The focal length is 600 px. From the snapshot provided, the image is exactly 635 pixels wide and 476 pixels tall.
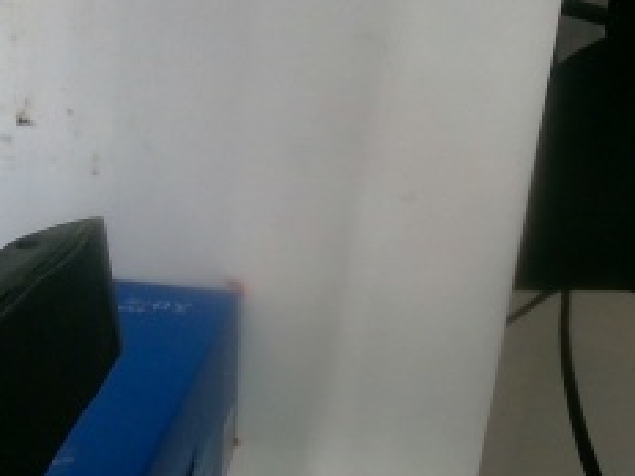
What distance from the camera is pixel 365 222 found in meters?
0.307

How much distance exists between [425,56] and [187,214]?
0.474 ft

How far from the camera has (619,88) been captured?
40.8cm

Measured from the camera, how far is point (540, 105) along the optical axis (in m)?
0.285

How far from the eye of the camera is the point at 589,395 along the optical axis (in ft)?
3.462

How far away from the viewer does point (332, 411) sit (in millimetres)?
340

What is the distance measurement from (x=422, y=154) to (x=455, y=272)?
0.065 metres

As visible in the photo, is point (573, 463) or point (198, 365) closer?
point (198, 365)

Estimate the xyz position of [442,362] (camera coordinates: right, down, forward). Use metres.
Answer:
(0.069, 0.069, 0.327)

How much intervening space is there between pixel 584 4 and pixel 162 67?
66.1cm

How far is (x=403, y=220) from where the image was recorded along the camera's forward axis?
306 millimetres

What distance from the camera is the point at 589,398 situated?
1.057 meters

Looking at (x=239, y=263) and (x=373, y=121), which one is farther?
(x=239, y=263)

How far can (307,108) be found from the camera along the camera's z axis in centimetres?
29.2

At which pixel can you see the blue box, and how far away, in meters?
(165,395), 0.227 meters

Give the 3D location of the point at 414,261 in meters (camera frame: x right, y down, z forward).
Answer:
(0.051, 0.012, 0.312)

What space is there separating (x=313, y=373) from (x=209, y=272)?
8.1cm

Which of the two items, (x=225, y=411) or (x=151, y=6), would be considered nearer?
(x=151, y=6)
